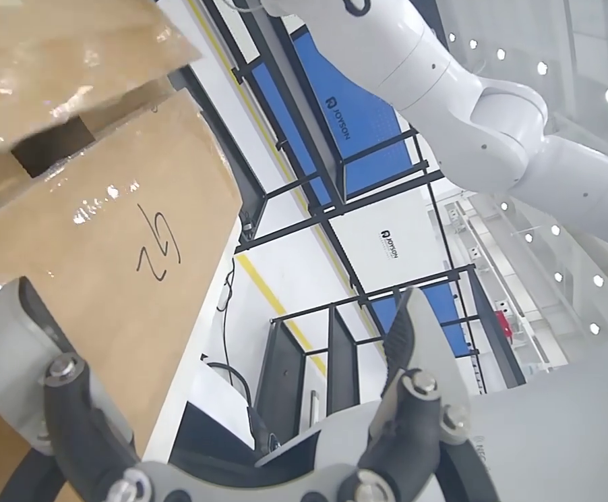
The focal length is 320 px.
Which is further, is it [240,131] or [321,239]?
[321,239]

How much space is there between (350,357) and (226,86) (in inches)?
85.30

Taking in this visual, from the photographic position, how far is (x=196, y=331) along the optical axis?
19.6 cm

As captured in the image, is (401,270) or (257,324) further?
(401,270)

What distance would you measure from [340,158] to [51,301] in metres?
1.22

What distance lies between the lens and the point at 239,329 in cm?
159.0

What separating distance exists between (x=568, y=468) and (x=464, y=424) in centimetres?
34.2

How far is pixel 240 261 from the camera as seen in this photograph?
182.5cm

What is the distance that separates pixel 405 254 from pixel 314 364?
1.85 m

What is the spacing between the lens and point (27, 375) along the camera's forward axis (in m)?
0.06

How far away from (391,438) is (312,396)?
2108 millimetres

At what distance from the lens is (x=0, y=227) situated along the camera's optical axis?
10.5 centimetres

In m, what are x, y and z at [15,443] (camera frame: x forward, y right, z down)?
(0.087, -0.098, 0.066)

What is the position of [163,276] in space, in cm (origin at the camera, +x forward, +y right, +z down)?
(18.5, -8.4, 1.5)

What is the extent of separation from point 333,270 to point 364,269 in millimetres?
487

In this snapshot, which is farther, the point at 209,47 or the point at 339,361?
the point at 209,47

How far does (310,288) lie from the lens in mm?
2658

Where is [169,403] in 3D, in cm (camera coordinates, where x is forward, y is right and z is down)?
(15.3, -6.9, 7.9)

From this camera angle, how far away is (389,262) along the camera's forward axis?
11.951 ft

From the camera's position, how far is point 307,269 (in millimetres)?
2719

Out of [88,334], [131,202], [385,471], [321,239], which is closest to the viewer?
[385,471]

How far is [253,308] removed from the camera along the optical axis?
5.818 ft

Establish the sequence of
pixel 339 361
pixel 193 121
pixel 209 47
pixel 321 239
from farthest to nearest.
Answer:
1. pixel 321 239
2. pixel 209 47
3. pixel 339 361
4. pixel 193 121
